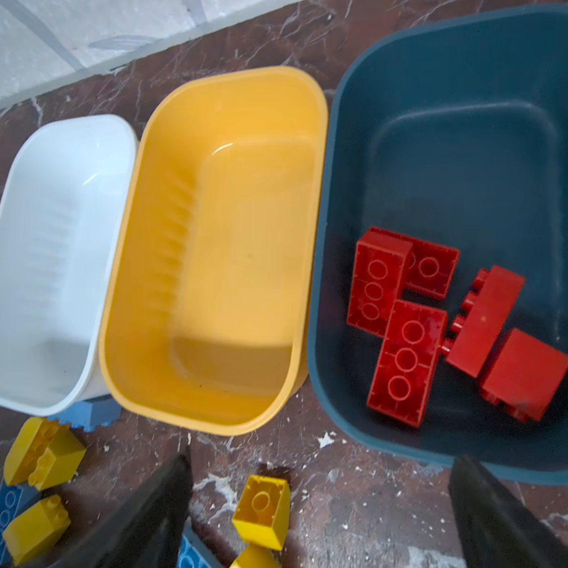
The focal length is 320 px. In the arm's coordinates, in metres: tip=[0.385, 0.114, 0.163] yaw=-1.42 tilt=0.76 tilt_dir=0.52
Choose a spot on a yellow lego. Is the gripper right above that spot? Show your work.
Yellow lego: at (263, 510)
Spot straight below the gripper: (367, 418)
Gap right in the picture ≈ -0.083 m
Gap up in the picture ≈ -0.065 m
Picture right, in the arm's axes = (cos(yaw), sin(yaw)) = (cos(-1.42), sin(-1.42)) = (0.150, -0.989)
Picture up, in the arm's axes = (-sin(yaw), cos(yaw)) = (0.989, 0.150)
Move = gap right × picture right + gap up × picture up = -0.083 × (0.150, -0.989) + (-0.065) × (0.989, 0.150) = (-0.077, 0.072) m
Target = tip + move = (0.385, 0.114) + (-0.077, 0.072) = (0.308, 0.186) m
Distance to move = √((-0.077)² + 0.072²) = 0.105 m
Lined up (within 0.02 m)? 0.105 ≥ 0.02, so no
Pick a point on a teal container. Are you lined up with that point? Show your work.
Teal container: at (487, 152)
Spot straight below the gripper: (367, 418)
Gap right in the picture ≈ 0.090 m
Gap up in the picture ≈ 0.172 m
Picture right, in the arm's axes = (cos(yaw), sin(yaw)) = (cos(-1.42), sin(-1.42)) = (0.150, -0.989)
Picture up, in the arm's axes = (-sin(yaw), cos(yaw)) = (0.989, 0.150)
Move = gap right × picture right + gap up × picture up = 0.090 × (0.150, -0.989) + 0.172 × (0.989, 0.150) = (0.184, -0.063) m
Target = tip + move = (0.385, 0.114) + (0.184, -0.063) = (0.569, 0.051) m
Distance to move = √(0.184² + (-0.063)²) = 0.194 m
Lined up (within 0.02 m)? 0.194 ≥ 0.02, so no
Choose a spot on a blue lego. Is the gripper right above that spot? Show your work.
Blue lego: at (93, 412)
Spot straight below the gripper: (367, 418)
Gap right in the picture ≈ -0.244 m
Gap up in the picture ≈ -0.008 m
Picture right, in the arm's axes = (cos(yaw), sin(yaw)) = (cos(-1.42), sin(-1.42)) = (0.150, -0.989)
Picture up, in the arm's axes = (-sin(yaw), cos(yaw)) = (0.989, 0.150)
Move = gap right × picture right + gap up × picture up = -0.244 × (0.150, -0.989) + (-0.008) × (0.989, 0.150) = (-0.045, 0.240) m
Target = tip + move = (0.385, 0.114) + (-0.045, 0.240) = (0.340, 0.354) m
Distance to move = √((-0.045)² + 0.240²) = 0.244 m
Lined up (within 0.02 m)? 0.244 ≥ 0.02, so no
